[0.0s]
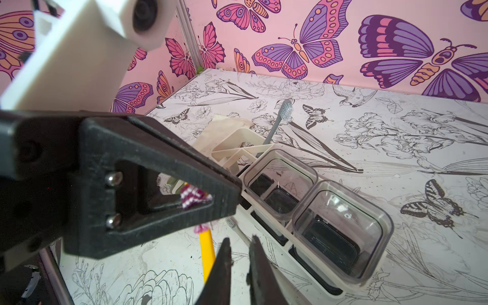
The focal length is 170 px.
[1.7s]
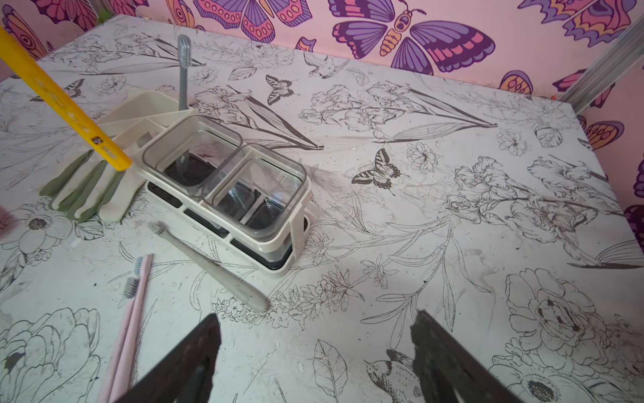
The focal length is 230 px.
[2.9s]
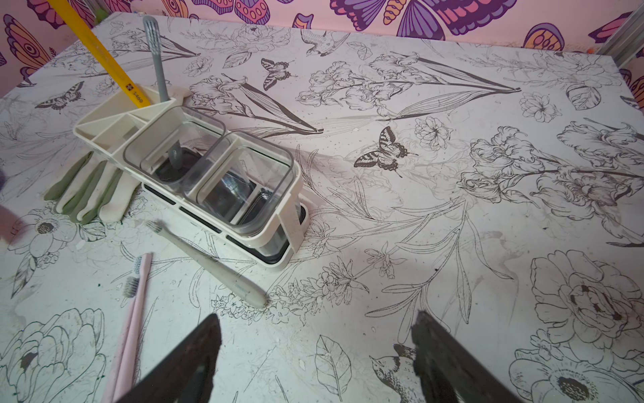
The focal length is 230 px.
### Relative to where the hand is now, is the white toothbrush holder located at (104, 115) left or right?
Should be left.

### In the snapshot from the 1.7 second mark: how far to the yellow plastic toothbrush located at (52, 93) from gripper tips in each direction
0.185m to the left, 0.078m up and 0.107m forward in the gripper frame.

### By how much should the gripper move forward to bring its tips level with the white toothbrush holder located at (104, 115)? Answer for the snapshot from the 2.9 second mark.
0.188m from the fingertips.

